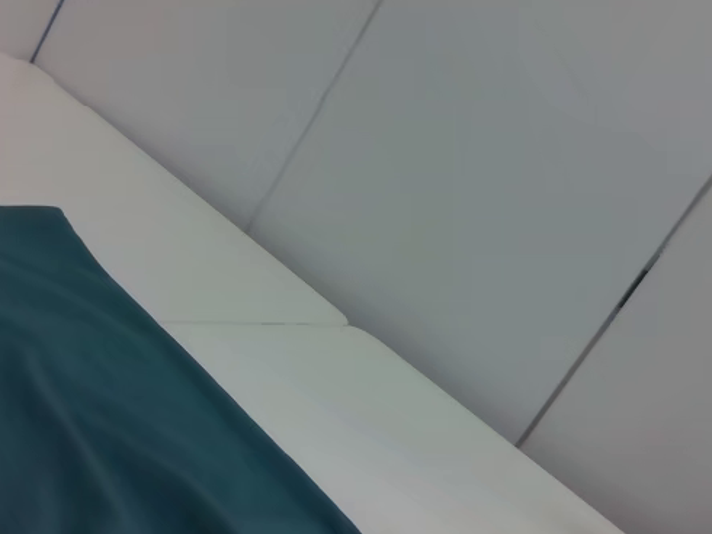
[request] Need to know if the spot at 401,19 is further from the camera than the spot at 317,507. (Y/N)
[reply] Y
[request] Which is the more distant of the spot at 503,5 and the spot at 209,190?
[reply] the spot at 209,190
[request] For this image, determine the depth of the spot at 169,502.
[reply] roughly 16.4 inches
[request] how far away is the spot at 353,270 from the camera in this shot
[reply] roughly 37.2 inches
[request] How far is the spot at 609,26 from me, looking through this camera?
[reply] roughly 33.1 inches
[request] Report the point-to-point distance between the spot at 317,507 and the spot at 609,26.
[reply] roughly 22.0 inches
